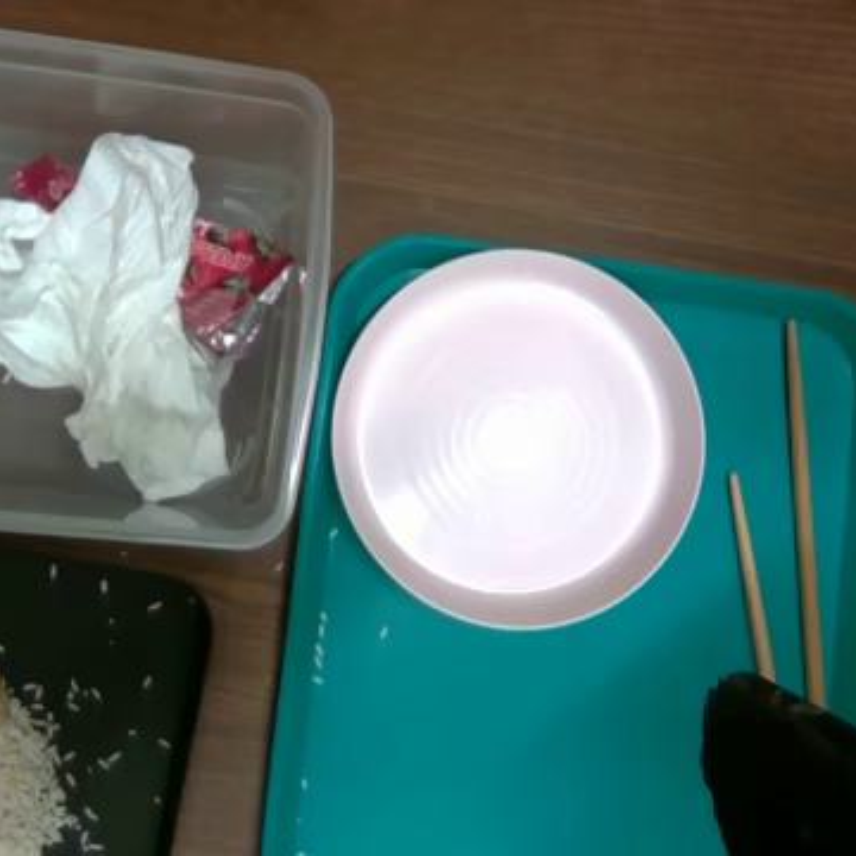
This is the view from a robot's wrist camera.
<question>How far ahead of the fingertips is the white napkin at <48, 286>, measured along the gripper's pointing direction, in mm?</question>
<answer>The white napkin at <48, 286> is 267 millimeters ahead.</answer>
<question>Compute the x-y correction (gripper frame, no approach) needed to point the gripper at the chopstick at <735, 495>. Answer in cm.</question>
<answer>It's 20.9 centimeters right and 13.7 centimeters down in the gripper's frame.</answer>
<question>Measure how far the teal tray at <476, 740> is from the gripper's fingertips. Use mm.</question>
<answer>The gap is 323 millimeters.</answer>
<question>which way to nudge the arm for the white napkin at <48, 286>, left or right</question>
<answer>The answer is left.</answer>
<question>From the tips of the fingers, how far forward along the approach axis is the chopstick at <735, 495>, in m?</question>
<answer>0.278 meters or so.</answer>
